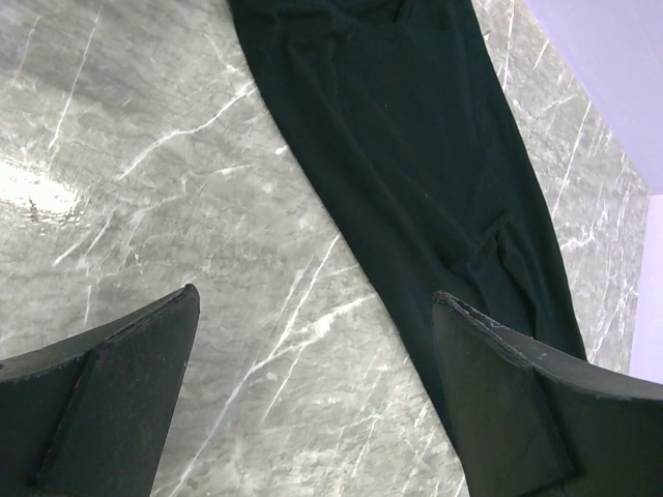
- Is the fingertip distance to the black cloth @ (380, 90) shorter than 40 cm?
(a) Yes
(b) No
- (a)
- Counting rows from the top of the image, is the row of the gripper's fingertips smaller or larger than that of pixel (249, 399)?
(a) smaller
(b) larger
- (a)
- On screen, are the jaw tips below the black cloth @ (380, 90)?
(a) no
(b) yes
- (b)
